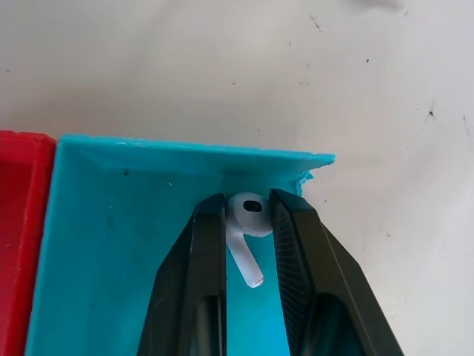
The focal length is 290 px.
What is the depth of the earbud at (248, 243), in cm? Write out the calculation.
Real size ≈ 3.2 cm
Edges: (247, 192), (250, 287)
Size in the image = √((250 - 247)² + (287 - 192)²) = 95 px
Depth = focal length × real size / size in the image = 290 × 3.2 / 95 = 9.8 cm
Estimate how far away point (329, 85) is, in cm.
13.2
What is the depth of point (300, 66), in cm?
13.1
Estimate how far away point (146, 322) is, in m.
0.058
